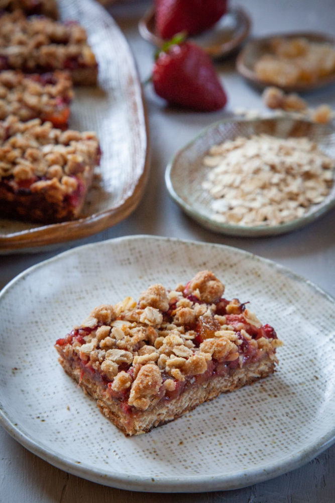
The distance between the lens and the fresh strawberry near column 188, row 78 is 540 mm.
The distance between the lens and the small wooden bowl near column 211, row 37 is 626 mm.
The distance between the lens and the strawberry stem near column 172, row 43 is 540 mm.
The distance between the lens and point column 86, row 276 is 424 mm.
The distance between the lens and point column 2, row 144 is 472 mm.
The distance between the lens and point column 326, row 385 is 381 mm.
